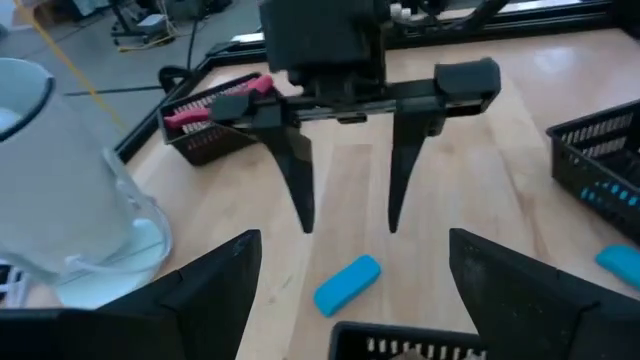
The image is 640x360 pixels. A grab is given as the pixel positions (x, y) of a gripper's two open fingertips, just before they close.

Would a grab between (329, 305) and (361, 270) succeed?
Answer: No

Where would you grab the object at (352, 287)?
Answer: [[332, 268], [366, 306]]

